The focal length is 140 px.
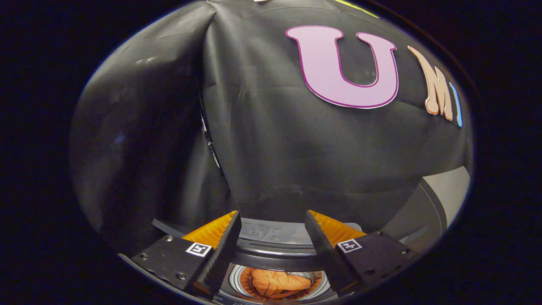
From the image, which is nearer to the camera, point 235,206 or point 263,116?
point 263,116

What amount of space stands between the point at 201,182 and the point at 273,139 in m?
0.21

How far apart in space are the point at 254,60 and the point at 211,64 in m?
0.09

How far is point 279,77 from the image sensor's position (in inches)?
8.57

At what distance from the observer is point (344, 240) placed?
74 millimetres

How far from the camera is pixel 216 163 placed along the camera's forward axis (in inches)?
12.09

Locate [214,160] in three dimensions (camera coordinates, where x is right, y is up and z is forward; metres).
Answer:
(-0.140, -0.007, 0.304)

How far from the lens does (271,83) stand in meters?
0.23

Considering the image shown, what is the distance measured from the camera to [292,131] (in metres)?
0.27

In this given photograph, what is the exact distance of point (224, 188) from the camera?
33.3cm

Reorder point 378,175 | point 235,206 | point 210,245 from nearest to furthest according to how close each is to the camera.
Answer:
point 210,245, point 378,175, point 235,206

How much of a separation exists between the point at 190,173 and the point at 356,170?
39.1 cm

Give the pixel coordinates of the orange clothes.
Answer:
[277,283]

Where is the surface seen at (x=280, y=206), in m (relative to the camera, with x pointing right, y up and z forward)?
(0.017, -0.146, 0.348)

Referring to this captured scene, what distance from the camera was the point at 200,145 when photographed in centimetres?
28.9

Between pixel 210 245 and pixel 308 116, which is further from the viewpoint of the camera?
pixel 308 116

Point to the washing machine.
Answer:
(275,254)

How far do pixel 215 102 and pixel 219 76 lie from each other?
66mm

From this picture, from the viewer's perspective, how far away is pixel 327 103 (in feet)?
0.75
